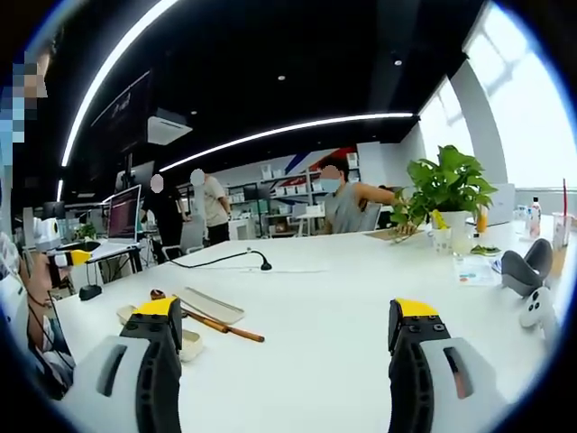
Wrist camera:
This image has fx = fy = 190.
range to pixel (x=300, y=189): 199.1 inches
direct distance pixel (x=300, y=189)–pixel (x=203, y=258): 173.7 inches
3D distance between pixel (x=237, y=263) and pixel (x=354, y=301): 18.9 inches
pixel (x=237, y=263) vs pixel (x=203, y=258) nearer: Pixel (x=237, y=263)
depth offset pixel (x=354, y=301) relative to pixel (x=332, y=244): -19.9 inches
